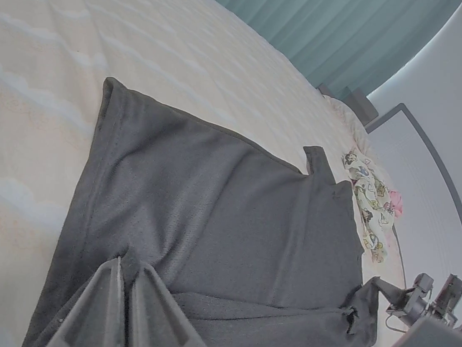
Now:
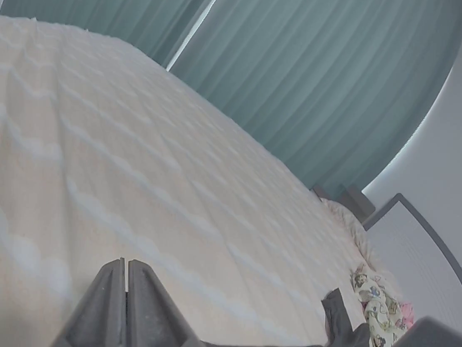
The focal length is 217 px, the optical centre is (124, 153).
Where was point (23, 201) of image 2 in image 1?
[73, 37]
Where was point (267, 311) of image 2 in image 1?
[247, 127]
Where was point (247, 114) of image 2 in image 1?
[251, 11]
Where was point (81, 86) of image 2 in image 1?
out of view
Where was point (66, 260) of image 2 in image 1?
[104, 62]
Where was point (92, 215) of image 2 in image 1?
[115, 47]
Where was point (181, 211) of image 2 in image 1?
[176, 56]
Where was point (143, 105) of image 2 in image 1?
out of view
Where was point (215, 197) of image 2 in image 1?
[205, 56]
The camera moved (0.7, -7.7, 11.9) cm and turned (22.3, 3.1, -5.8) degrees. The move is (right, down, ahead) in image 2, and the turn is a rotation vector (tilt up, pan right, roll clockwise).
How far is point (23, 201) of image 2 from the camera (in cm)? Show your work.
Same point in image 1: (73, 37)
Lens distortion: too large to triangulate
Estimated depth ≈ 14.3 cm
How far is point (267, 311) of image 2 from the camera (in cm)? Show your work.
Same point in image 1: (247, 127)
Lens distortion: too large to triangulate
Estimated depth ≈ 17.8 cm
